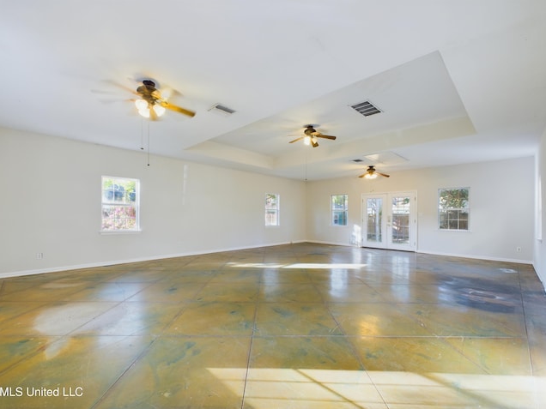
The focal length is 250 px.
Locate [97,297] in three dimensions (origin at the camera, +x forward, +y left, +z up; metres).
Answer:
(3.59, 2.56, -1.37)

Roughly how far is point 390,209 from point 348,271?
429 cm

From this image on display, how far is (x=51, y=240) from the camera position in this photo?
16.4 feet

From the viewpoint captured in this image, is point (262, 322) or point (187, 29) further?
point (262, 322)

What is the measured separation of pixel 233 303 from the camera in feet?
11.2

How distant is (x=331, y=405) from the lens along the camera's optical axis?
1.62 metres

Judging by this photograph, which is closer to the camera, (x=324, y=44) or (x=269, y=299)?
(x=324, y=44)

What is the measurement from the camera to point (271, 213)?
9.59 meters

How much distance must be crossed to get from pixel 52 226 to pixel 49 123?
2.09 meters

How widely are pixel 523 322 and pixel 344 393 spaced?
266 centimetres

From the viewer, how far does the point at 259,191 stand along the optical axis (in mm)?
9040

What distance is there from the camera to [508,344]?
94.3 inches

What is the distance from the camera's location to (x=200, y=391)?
1.74 meters

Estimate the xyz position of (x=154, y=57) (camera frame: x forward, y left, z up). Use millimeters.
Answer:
(2492, 1202, 1493)

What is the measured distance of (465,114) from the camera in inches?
177

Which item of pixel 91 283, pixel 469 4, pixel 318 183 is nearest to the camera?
pixel 469 4

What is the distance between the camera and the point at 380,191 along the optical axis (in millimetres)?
8851

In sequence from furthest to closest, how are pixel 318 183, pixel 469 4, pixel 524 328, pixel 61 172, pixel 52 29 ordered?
1. pixel 318 183
2. pixel 61 172
3. pixel 524 328
4. pixel 52 29
5. pixel 469 4

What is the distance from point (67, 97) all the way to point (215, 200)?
467 cm

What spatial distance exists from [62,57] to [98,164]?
363 centimetres

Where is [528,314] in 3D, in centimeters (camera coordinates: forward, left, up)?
(311, -323, -139)

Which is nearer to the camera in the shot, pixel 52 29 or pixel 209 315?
pixel 52 29

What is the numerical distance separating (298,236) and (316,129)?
6.04 meters
